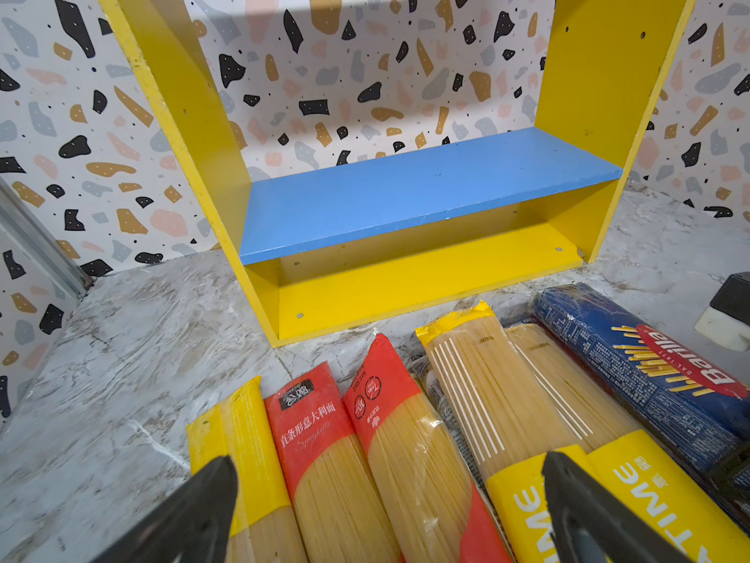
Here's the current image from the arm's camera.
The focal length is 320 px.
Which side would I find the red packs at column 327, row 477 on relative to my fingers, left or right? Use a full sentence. Relative to the end effector, the red packs at column 327, row 477 falls on the left.
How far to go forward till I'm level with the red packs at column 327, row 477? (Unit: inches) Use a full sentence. Along the tool axis, the red packs at column 327, row 477 sits beyond the tool tip by 5.1 in.
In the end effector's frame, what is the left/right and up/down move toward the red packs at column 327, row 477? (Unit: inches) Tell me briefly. It's 2.2 in left and 7.1 in down.
